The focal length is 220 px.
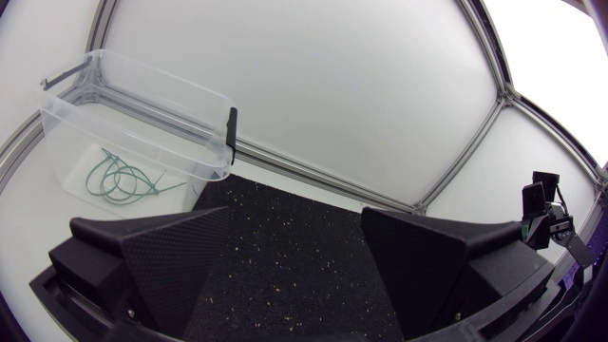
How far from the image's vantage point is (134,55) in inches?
14.33

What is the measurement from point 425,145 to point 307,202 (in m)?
0.52

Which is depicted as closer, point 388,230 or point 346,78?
point 388,230

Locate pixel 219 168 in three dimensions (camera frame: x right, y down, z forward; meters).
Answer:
(-0.071, 0.013, 0.196)

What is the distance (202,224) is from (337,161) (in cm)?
61.3

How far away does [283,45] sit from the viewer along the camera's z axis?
1.441ft

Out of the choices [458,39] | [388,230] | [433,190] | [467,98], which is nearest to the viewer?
[388,230]

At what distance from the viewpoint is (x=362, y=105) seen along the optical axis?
568mm

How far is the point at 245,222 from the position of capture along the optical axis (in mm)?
367

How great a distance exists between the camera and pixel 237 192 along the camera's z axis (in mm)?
419

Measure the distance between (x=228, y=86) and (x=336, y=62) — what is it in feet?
0.87

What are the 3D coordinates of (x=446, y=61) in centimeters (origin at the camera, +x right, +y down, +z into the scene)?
(48.4, -30.0, 51.8)

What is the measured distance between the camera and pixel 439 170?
2.710ft

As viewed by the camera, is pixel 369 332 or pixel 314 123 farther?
pixel 314 123

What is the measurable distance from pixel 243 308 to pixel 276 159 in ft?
1.28

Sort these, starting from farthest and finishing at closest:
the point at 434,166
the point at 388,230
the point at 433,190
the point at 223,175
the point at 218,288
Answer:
the point at 433,190 → the point at 434,166 → the point at 218,288 → the point at 223,175 → the point at 388,230

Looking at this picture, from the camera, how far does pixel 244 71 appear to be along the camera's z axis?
45.9 cm

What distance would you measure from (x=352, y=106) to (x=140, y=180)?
530mm

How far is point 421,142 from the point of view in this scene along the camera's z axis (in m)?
0.70

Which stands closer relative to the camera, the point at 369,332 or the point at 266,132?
the point at 369,332

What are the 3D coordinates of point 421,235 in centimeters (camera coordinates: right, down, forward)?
(4.0, 2.6, 5.7)

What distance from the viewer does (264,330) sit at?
0.22 meters

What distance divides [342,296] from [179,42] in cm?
62.3
